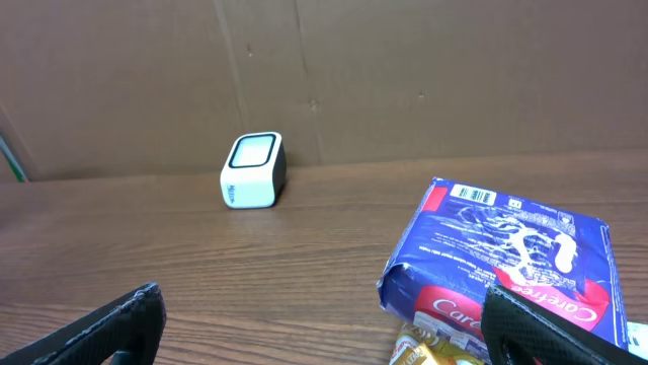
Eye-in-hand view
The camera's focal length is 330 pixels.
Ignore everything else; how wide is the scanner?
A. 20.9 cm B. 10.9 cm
B.
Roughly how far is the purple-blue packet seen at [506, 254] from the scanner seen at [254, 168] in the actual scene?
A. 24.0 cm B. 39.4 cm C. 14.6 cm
B.
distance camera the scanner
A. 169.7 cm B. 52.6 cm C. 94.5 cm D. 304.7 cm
B.
